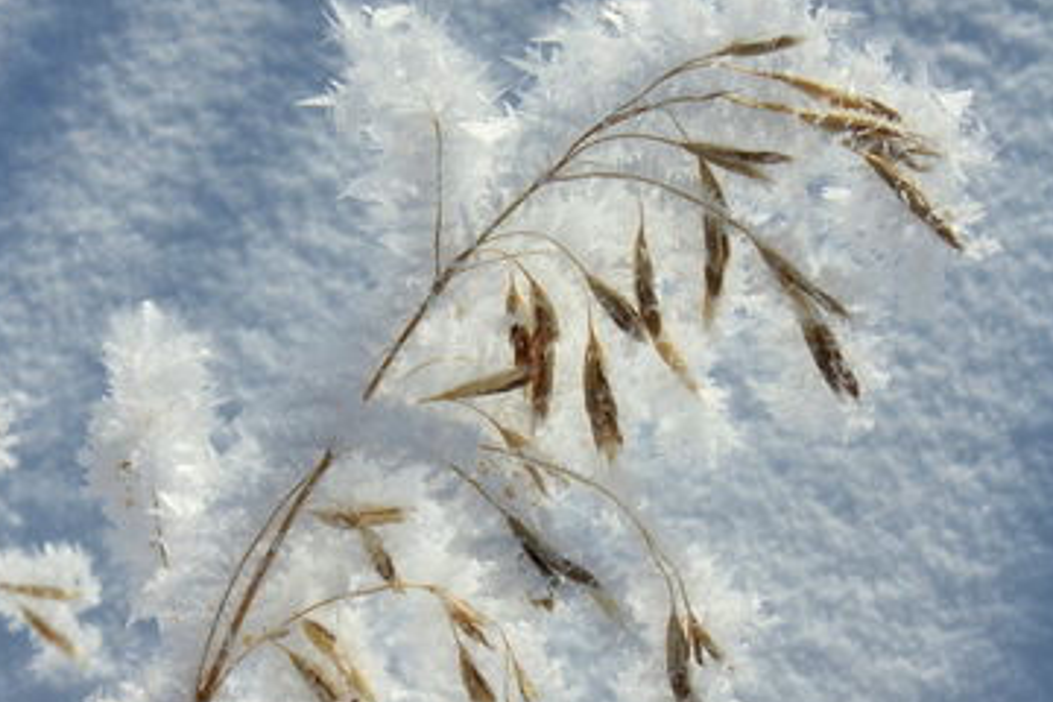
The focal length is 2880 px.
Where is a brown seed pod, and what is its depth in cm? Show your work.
Location: (712, 244)
Edge pixels: (706, 162), (712, 320)
Size in the image = sqrt((712 - 706)^2 + (320 - 162)^2) = 158 px
Real size: about 1.2 cm
Distance = focal length * real size / size in the image = 2880 * 1.2 / 158 = 21.9 cm
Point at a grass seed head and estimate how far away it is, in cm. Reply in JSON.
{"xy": [601, 402], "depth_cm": 22.1}
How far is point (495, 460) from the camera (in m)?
0.222
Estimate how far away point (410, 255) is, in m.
0.219
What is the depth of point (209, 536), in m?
0.224
